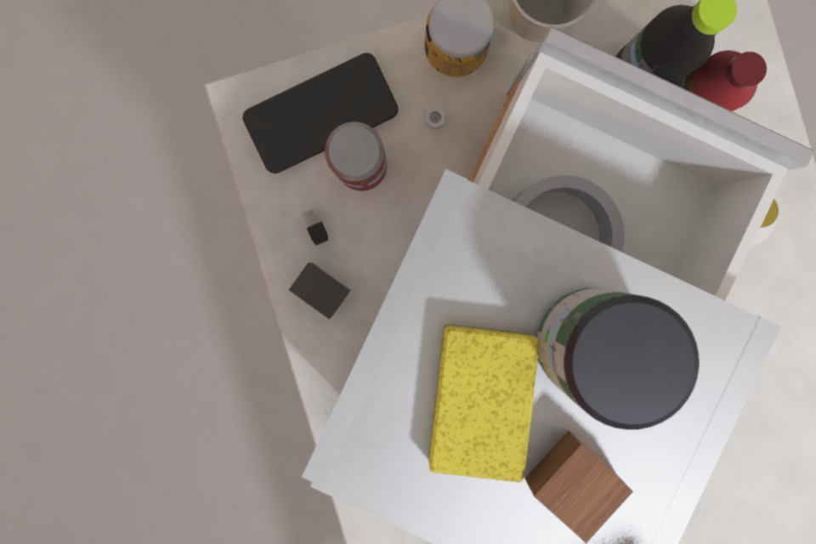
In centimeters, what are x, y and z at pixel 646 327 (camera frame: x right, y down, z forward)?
(12.9, 3.0, 47.7)

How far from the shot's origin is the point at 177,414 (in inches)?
70.82

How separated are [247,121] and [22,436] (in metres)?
1.189

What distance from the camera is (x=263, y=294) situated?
179.4 cm

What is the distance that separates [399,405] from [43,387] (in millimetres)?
1423

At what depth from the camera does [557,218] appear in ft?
2.437

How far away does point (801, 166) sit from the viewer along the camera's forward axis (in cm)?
60.9

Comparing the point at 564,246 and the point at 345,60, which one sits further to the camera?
the point at 345,60

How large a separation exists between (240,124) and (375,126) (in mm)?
140

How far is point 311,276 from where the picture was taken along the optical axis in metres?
0.890

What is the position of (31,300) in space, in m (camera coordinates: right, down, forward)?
(-0.764, 0.058, 1.794)

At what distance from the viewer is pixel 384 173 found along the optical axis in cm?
89.6

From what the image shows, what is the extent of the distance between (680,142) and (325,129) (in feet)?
1.267

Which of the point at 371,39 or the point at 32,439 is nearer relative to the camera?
the point at 371,39

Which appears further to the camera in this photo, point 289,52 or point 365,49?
point 289,52

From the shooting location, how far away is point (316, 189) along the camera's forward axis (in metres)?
0.921

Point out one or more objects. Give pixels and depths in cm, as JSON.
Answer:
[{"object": "can", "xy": [356, 155], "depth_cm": 78.7}]

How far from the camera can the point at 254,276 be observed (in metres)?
1.793
